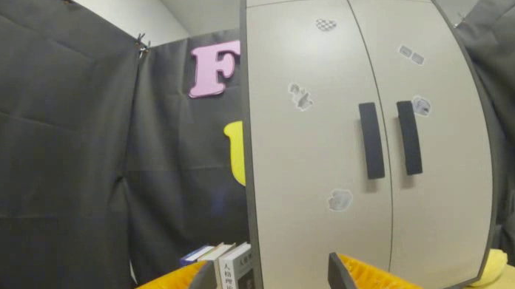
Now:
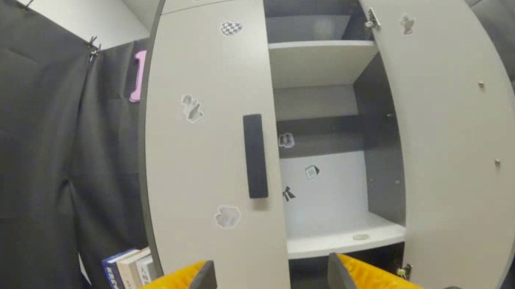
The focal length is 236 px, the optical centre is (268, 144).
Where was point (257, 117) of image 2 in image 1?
[371, 106]
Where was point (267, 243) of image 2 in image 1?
[380, 225]
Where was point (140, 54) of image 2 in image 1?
[197, 50]
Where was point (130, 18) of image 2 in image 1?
[170, 18]
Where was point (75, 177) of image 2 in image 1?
[130, 173]
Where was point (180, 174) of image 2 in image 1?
[292, 161]
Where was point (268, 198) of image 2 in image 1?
[384, 181]
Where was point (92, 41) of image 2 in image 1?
[140, 37]
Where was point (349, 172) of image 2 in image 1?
hidden
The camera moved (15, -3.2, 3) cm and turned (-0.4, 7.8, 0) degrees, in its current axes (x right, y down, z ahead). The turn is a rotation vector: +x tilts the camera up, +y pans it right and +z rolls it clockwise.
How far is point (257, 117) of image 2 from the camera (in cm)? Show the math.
Match in image 1: (371, 106)
Lens distortion: too large to triangulate
Estimated depth: about 38.2 cm
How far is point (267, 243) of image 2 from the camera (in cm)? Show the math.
Match in image 1: (380, 225)
Lens distortion: too large to triangulate
Estimated depth: about 38.6 cm
